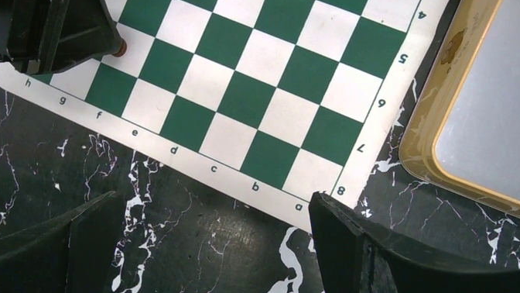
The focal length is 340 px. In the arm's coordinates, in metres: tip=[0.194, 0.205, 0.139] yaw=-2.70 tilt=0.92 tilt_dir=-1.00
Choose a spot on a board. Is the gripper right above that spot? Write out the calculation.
Board: pixel (251, 91)
Where the gripper would land: (246, 187)
Offset right in the picture ≈ 0.005 m
Offset up in the picture ≈ 0.077 m
Picture right, in the arm's axes = (cos(yaw), sin(yaw)) = (cos(-2.70), sin(-2.70)) = (-0.904, -0.427)
Picture up, in the arm's axes = (-sin(yaw), cos(yaw)) = (0.427, -0.904)
Move = offset right · picture right + offset up · picture up = 0.005 · (-0.904, -0.427) + 0.077 · (0.427, -0.904) = (0.028, -0.072) m
Goal = tip + move = (0.194, 0.205) + (0.028, -0.072) = (0.222, 0.133) m
Length of the move = √(0.028² + (-0.072)²) = 0.077 m
Lined up (within 0.02 m)? 0.077 ≥ 0.02, so no
